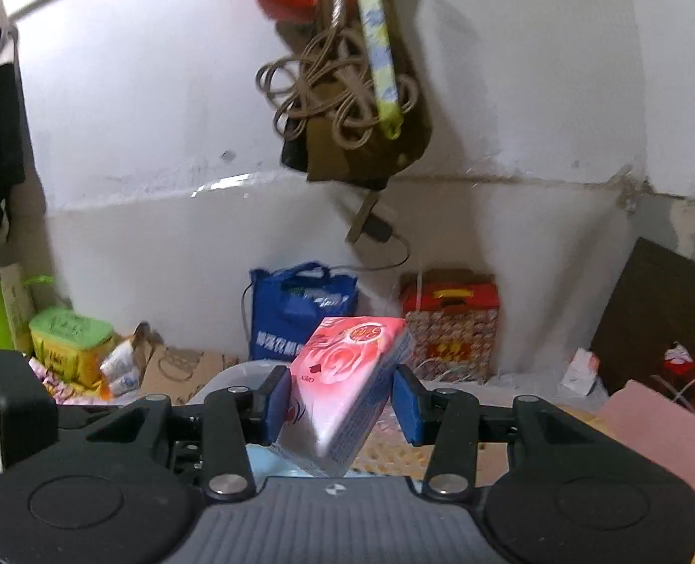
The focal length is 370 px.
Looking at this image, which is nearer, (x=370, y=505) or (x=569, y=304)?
(x=370, y=505)

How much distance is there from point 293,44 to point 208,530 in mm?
917

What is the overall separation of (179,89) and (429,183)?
0.661 m

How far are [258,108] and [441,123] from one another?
435 millimetres

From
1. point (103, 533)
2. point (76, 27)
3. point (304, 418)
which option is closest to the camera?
point (103, 533)

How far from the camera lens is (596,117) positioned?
0.798 m

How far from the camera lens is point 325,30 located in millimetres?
559

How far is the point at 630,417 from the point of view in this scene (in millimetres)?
571

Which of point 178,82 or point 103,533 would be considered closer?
point 103,533

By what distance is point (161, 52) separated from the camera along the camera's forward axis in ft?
2.390

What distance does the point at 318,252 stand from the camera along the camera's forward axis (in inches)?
35.88

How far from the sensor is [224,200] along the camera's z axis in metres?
0.859

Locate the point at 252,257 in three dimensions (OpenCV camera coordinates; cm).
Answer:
(-23.6, -6.2, 91.0)

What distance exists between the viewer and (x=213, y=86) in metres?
0.770

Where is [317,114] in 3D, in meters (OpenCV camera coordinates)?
(-0.051, -0.291, 0.603)

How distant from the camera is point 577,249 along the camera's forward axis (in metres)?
0.921

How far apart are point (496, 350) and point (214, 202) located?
87.6 centimetres
